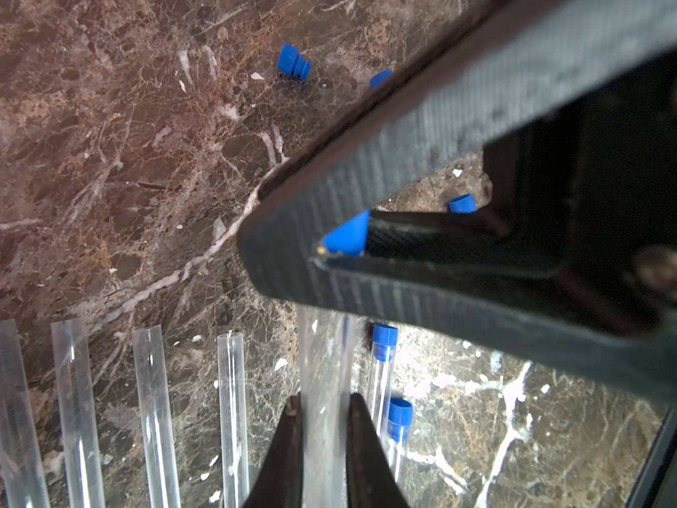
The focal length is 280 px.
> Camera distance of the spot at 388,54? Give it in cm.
20.9 cm from the camera.
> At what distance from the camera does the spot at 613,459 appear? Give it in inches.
The spot at 613,459 sits about 8.7 in away.
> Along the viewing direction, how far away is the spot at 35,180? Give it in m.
0.160 m from the camera.
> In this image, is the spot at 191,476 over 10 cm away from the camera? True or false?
True.
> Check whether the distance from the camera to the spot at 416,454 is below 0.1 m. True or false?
False.
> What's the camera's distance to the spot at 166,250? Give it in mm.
Maybe 172 mm.
